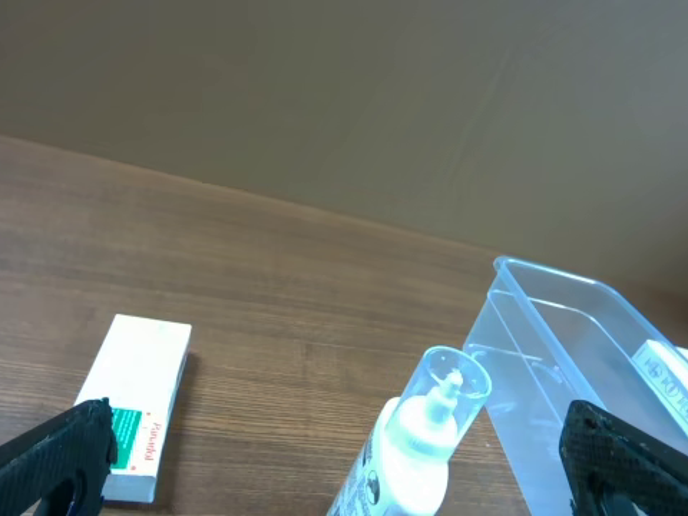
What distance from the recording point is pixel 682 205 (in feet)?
2.316

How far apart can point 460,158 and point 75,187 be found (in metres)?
0.460

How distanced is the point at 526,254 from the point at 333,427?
508 millimetres

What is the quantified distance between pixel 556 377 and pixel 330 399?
15.6cm

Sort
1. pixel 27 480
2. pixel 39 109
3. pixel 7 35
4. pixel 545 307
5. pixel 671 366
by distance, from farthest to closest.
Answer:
pixel 39 109
pixel 7 35
pixel 545 307
pixel 671 366
pixel 27 480

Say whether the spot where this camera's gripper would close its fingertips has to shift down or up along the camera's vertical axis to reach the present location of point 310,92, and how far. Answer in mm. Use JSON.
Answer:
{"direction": "up", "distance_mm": 229}

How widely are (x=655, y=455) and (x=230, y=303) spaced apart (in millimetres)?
361

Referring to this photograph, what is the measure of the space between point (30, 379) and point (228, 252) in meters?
0.217

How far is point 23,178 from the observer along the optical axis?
1.526 feet

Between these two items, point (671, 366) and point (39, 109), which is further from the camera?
point (39, 109)

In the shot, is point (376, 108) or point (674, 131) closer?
point (376, 108)

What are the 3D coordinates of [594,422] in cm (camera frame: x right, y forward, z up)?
(4.5, 8.4, -3.0)

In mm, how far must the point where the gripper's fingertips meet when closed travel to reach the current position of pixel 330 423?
241

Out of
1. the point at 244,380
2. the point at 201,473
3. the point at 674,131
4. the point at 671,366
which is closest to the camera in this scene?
the point at 201,473

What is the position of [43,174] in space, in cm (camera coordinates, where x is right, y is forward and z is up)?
(-31.5, 48.2, 8.8)

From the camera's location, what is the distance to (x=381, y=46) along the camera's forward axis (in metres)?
0.531

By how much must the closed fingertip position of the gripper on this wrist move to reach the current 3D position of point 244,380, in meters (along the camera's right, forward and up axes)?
(-0.069, 0.236, -0.053)

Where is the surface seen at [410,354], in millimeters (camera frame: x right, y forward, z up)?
(60, 419, -87)

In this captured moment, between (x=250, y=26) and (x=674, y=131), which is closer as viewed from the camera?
(x=250, y=26)

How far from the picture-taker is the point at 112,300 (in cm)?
35.8

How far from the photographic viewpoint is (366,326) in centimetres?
43.4

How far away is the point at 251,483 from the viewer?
0.267 metres

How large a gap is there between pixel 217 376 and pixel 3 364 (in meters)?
0.129

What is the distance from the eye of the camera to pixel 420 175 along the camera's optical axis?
0.624 m

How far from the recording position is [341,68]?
0.538m

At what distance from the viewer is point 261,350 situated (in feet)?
1.194

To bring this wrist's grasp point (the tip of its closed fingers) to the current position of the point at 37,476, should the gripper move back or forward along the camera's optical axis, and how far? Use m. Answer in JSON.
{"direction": "back", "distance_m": 0.023}
